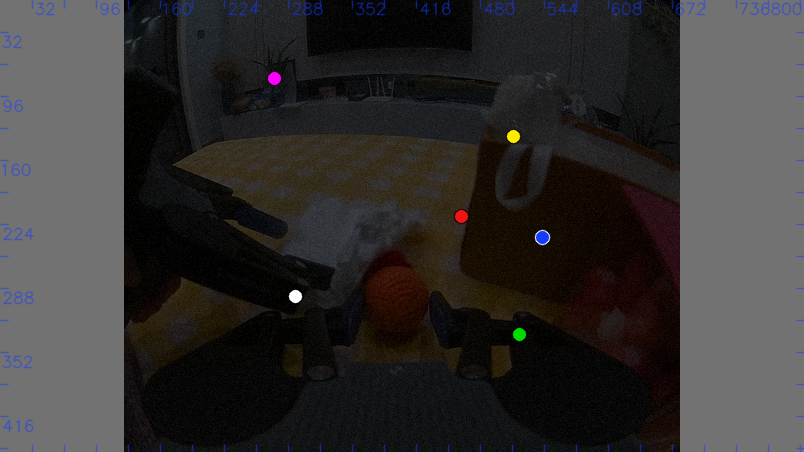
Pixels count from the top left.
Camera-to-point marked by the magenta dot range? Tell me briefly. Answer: Approximately 174.0 centimetres.
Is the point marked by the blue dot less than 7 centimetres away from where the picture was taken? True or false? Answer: false
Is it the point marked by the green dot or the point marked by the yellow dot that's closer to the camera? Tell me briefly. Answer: The point marked by the green dot.
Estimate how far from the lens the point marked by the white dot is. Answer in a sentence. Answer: The camera is 12.0 centimetres from the point marked by the white dot.
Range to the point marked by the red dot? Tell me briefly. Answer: Depth: 28.8 centimetres.
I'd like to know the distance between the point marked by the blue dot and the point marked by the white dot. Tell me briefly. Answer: About 16.0 centimetres, straight-line.
